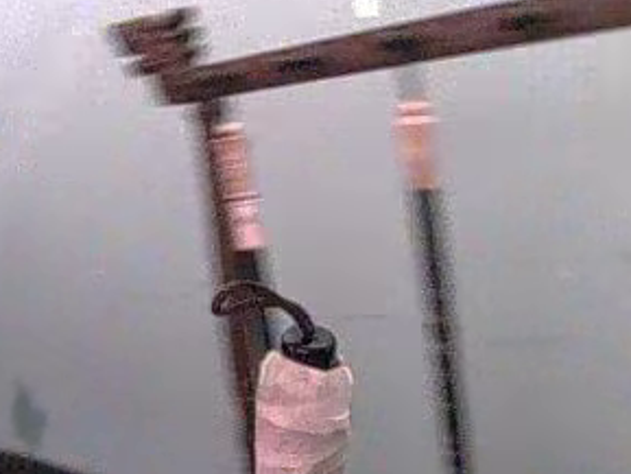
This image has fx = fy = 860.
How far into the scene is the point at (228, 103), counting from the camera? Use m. 0.348 meters
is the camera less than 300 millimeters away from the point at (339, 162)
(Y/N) N
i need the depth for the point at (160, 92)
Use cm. 36.5 centimeters
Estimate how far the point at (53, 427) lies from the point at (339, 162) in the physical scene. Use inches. 18.0 inches
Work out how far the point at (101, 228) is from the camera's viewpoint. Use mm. 676 millimeters
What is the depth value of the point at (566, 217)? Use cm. 44.0 centimeters
